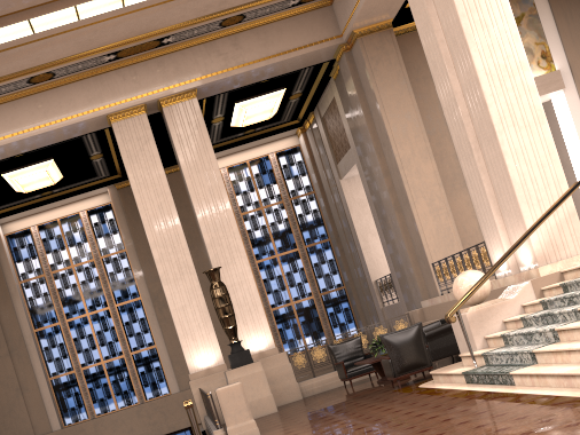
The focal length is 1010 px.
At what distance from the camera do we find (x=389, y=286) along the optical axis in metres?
23.5

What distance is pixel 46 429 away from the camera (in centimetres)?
2513

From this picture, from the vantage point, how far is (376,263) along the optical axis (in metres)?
24.7

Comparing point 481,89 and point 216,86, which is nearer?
point 481,89

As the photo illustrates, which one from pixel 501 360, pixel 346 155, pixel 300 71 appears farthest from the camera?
pixel 346 155

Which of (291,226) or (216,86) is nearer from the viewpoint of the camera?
(216,86)

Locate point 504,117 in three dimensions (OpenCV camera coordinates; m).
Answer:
(2.79, -1.28, 13.77)

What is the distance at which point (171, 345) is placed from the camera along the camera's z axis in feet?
84.7

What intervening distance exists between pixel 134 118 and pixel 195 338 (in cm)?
442

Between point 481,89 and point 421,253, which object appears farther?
point 421,253

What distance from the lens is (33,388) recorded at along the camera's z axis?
995 inches

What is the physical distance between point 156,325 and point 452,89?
43.4ft

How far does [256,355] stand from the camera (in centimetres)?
1931

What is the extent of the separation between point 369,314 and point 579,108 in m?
7.65

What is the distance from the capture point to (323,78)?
2284cm

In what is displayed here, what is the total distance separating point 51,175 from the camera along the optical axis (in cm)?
2289

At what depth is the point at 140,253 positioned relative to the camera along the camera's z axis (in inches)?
1028

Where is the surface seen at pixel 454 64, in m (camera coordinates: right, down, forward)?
(2.30, -2.13, 14.91)

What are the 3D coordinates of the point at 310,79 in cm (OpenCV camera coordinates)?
(42, -301, 2299)

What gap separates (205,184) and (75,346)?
857cm

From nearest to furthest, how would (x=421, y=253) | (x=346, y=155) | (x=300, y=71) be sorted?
(x=421, y=253)
(x=300, y=71)
(x=346, y=155)

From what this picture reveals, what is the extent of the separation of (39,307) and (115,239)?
2.69m

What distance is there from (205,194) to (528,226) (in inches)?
306
